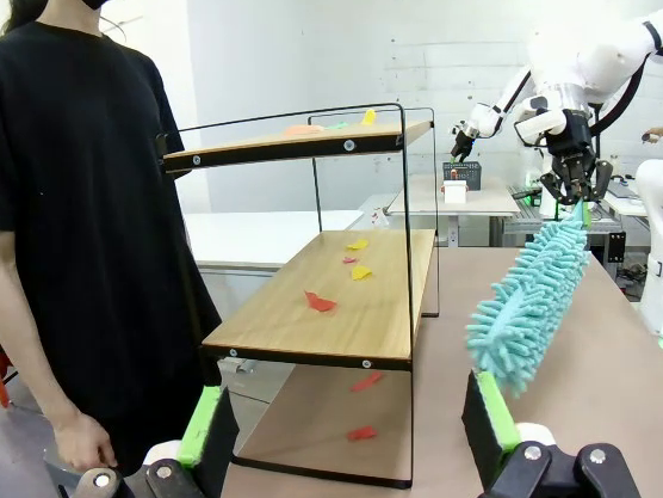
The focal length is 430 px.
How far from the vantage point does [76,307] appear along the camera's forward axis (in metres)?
0.527

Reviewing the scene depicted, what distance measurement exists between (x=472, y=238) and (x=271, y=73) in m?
1.910

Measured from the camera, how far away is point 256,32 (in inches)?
97.13

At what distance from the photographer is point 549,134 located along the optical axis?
59.8cm

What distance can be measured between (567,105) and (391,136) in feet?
1.546

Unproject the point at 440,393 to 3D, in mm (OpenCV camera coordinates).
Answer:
(147, 191, 541)

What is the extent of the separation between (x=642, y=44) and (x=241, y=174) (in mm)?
1989

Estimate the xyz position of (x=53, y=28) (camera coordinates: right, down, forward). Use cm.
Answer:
(-40.5, -33.0, 48.0)

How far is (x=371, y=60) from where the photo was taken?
3.379 meters

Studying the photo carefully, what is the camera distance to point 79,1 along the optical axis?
0.504 metres

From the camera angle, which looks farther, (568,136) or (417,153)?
(417,153)

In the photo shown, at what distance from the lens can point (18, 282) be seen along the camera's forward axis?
46.1cm

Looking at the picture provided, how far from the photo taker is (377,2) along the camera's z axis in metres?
3.202

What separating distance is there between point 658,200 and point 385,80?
294.9 centimetres

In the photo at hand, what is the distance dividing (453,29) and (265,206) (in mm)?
2189

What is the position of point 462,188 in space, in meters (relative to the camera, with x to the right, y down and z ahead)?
(0.626, -0.293, 1.992)

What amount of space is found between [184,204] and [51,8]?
5.151 ft

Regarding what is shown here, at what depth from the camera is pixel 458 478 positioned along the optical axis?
39.3 cm

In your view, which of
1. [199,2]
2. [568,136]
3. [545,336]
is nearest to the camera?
[545,336]

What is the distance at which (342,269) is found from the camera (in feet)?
1.847

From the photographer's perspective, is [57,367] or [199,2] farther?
[199,2]

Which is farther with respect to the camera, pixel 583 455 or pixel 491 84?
pixel 491 84

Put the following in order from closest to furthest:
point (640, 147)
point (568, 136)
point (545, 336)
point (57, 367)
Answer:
1. point (545, 336)
2. point (57, 367)
3. point (568, 136)
4. point (640, 147)
